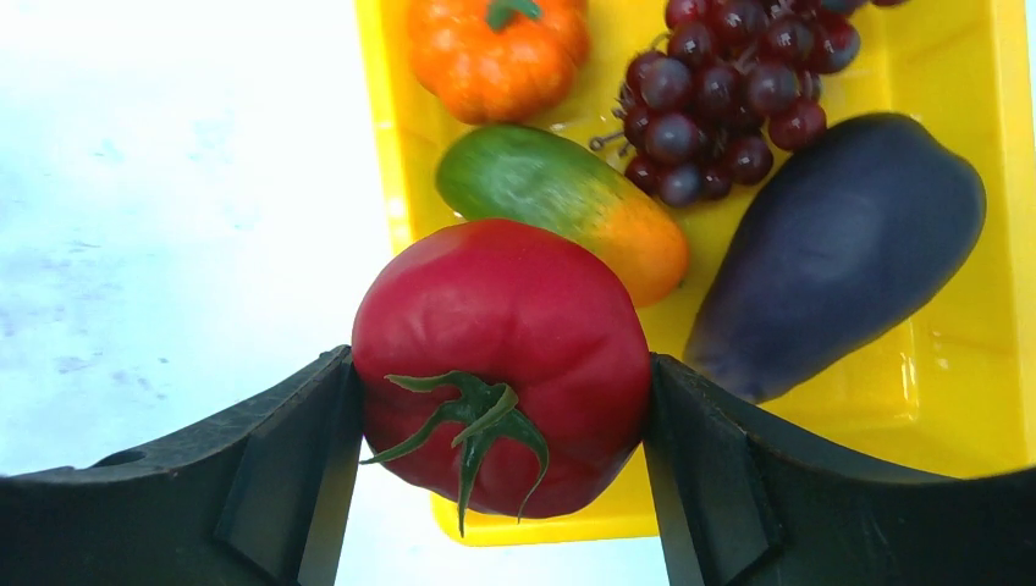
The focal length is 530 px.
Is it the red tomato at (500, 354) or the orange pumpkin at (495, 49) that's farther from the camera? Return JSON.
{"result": "orange pumpkin"}
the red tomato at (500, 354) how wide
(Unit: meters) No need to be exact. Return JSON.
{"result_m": 0.07}
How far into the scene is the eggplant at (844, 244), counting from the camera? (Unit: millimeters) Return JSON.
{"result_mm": 193}
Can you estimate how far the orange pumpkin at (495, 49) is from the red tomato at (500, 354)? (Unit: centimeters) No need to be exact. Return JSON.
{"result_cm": 15}
